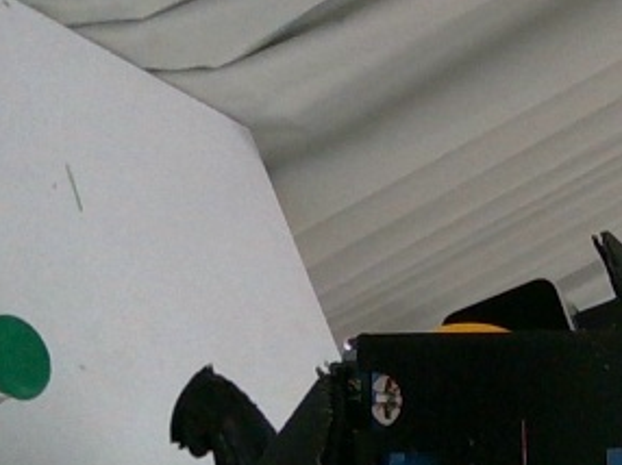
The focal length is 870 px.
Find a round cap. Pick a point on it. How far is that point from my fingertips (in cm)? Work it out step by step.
Where the fingertips would meet: at (493, 379), depth ≈ 10.2 cm
Round cap: at (11, 353), depth ≈ 36.4 cm
Forward = object depth - fingertip depth = 36.4 - 10.2 = 26.2 cm
Right of the fingertips ≈ -17.9 cm
Down from the fingertips ≈ 4.4 cm
Distance = √(forward² + right² + down²) = √(26.2² + (-17.9)² + 4.4²) = 32.0 cm
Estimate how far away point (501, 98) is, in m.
1.02
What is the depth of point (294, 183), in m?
1.05
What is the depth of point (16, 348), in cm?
36.7
